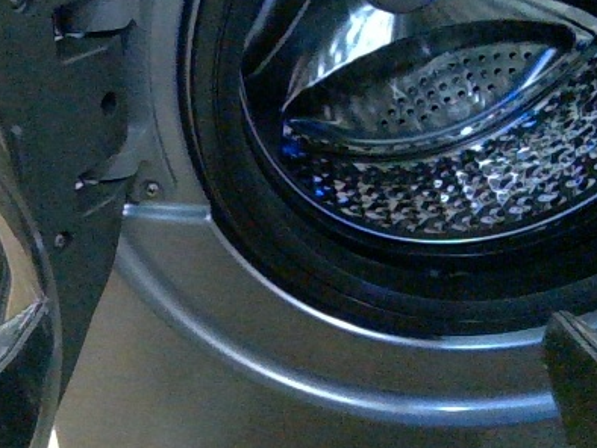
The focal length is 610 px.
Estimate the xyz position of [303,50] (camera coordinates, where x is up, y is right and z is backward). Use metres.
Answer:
(0.223, 0.006, -0.779)

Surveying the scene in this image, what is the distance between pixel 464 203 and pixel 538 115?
0.217 m

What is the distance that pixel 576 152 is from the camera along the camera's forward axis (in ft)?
2.405

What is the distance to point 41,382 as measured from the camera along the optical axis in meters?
0.093

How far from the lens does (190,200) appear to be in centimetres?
38.9

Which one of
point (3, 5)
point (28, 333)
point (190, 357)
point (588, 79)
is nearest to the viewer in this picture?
point (28, 333)

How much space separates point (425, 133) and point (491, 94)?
0.332ft

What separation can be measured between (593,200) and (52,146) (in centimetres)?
41.6

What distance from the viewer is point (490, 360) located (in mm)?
473

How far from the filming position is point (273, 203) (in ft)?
1.368

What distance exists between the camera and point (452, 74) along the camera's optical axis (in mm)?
814

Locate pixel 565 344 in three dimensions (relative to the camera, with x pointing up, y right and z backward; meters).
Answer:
(-0.019, 0.041, -0.098)

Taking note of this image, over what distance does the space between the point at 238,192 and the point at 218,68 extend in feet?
0.285

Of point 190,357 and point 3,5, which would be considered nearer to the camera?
point 3,5

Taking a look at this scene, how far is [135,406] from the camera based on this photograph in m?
0.485

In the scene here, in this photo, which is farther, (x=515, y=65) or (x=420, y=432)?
(x=515, y=65)

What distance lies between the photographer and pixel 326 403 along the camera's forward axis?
1.568 feet

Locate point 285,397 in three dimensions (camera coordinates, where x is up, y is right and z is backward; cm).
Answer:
(-13.7, -1.1, -48.2)

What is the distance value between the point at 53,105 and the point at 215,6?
0.106m

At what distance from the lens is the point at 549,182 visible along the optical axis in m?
0.663

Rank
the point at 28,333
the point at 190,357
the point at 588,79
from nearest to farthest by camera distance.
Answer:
the point at 28,333
the point at 190,357
the point at 588,79

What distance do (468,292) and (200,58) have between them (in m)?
0.271

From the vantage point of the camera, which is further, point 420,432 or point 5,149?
point 420,432
